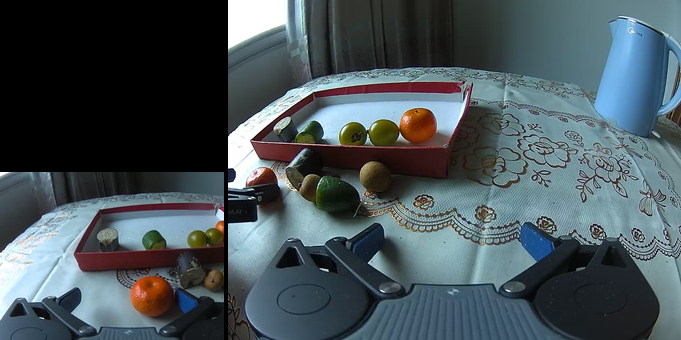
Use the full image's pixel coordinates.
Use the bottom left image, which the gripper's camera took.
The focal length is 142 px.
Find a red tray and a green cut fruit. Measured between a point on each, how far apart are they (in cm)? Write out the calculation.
Red tray: pixel (170, 257), depth ≈ 18.2 cm
Green cut fruit: pixel (154, 240), depth ≈ 20.2 cm
Gap in the image plane ≈ 3.1 cm
Depth gap = 20.2 − 18.2 = 2.0 cm
Distance = √(gap in the image plane² + depth gap²) = √(3.1² + 2.0²) = 3.7 cm
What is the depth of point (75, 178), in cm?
63.0
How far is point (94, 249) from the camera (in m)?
0.25
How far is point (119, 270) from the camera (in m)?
0.20
